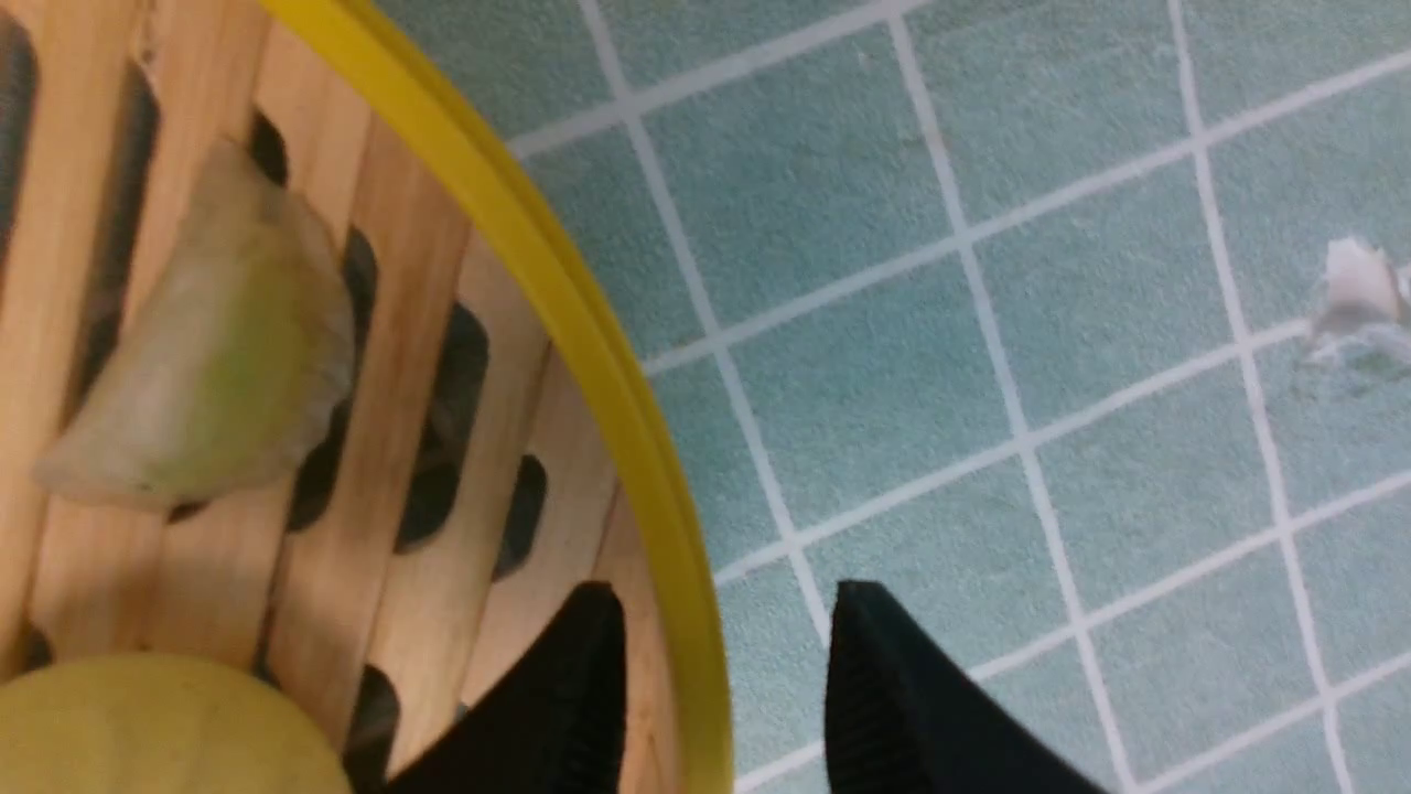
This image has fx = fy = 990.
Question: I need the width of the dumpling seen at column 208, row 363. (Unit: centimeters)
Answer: 2.5 cm.

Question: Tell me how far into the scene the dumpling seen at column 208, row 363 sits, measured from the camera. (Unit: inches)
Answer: 4.5 in.

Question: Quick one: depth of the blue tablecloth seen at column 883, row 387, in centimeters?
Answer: 17.5 cm.

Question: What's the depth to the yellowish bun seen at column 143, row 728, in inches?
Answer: 4.3 in.

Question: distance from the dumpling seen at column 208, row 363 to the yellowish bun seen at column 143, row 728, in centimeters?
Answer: 4.1 cm.

